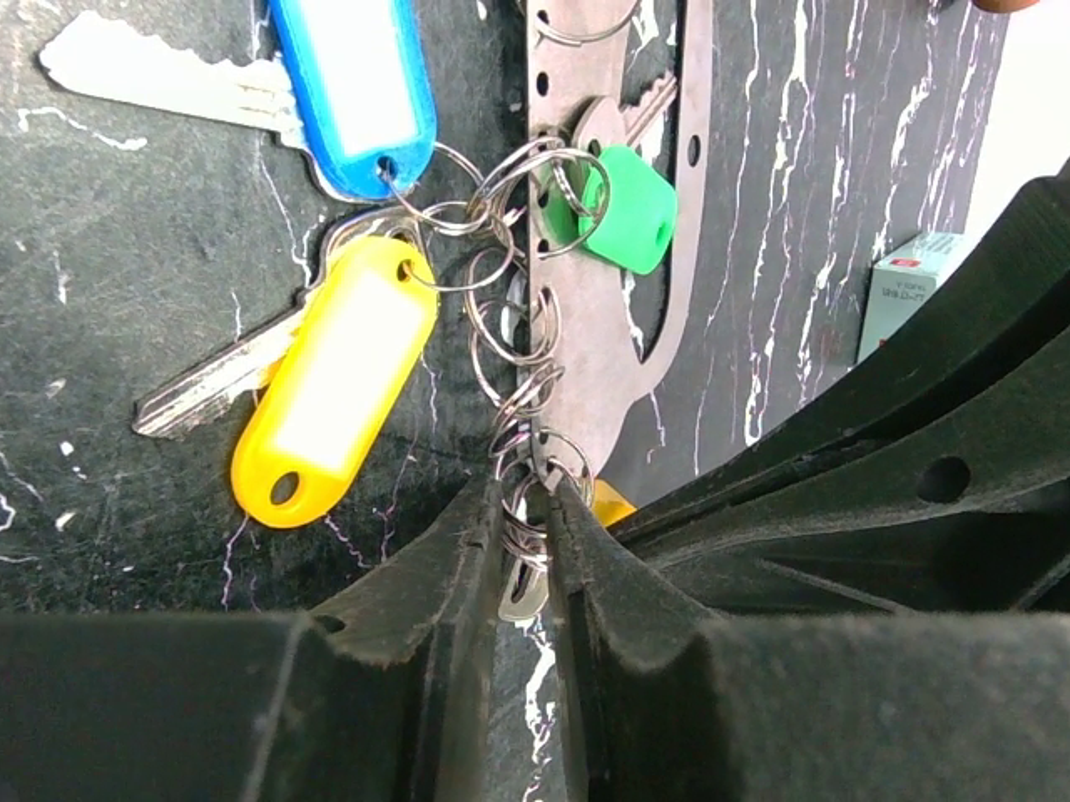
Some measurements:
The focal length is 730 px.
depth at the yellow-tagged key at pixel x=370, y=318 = 11.4 cm.
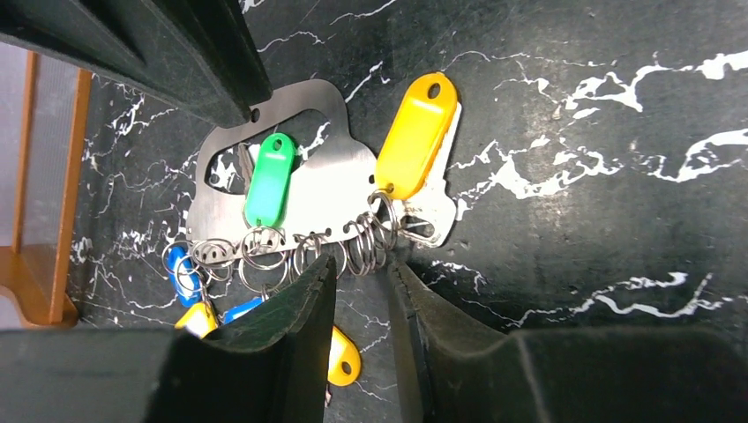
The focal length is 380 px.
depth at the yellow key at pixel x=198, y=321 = 23.1 cm.
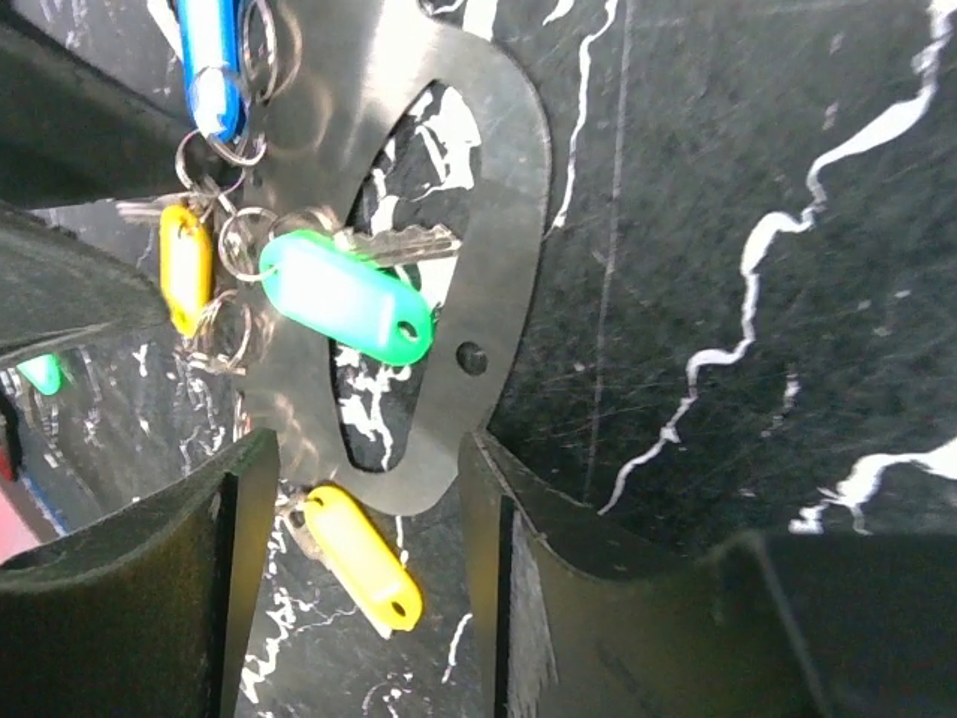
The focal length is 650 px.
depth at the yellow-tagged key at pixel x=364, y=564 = 19.0 cm.
